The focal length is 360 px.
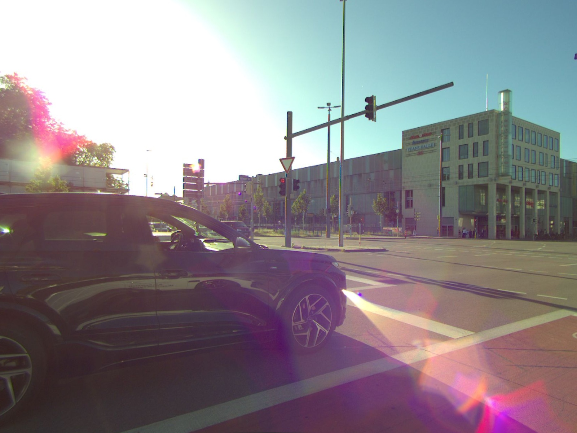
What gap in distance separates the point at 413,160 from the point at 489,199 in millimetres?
16231

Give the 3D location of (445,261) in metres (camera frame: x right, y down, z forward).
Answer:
(5.58, 1.55, 12.95)

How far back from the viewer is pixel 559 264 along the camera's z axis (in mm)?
13263

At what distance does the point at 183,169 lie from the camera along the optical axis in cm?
3214

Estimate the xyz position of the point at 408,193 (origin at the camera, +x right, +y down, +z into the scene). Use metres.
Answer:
(24.49, -4.62, 74.31)

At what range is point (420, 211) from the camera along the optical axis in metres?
71.7

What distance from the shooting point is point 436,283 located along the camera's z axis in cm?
847

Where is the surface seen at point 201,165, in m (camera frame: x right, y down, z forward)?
(-8.19, -4.57, 32.97)

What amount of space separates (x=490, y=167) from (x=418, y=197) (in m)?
13.8

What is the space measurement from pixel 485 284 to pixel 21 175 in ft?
156

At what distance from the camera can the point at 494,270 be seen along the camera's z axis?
1107 centimetres

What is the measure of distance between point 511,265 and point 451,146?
60951mm

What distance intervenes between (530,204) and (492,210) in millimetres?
14941

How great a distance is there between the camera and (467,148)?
64917 mm

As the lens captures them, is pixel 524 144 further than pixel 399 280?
Yes

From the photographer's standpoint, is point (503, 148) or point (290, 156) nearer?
point (290, 156)

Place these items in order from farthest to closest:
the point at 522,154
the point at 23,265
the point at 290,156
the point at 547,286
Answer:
1. the point at 522,154
2. the point at 290,156
3. the point at 547,286
4. the point at 23,265

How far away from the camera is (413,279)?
356 inches

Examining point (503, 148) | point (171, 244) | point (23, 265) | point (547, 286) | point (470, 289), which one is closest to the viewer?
point (23, 265)

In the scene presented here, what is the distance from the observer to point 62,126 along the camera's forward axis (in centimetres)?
4940

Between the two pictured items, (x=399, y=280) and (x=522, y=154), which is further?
(x=522, y=154)

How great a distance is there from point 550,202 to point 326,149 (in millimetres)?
60557

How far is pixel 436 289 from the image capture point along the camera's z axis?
7756mm
